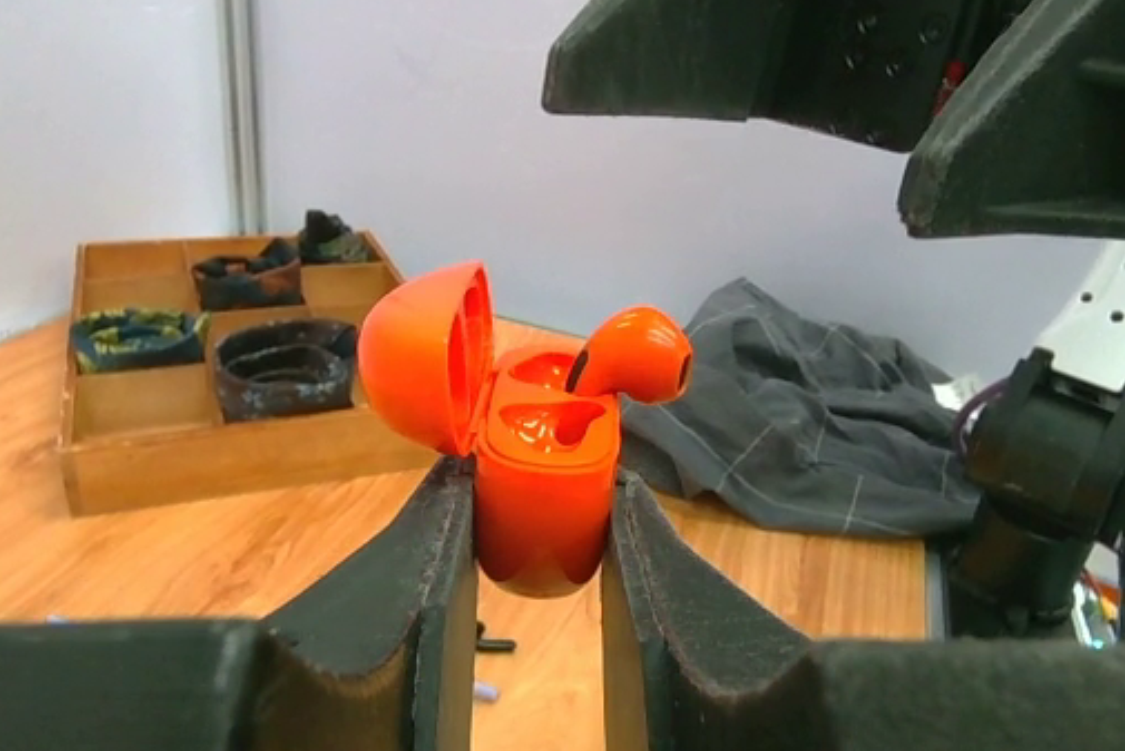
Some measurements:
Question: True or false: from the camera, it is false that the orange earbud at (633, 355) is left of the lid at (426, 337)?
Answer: true

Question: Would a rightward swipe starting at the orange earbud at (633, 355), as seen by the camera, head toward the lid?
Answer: no

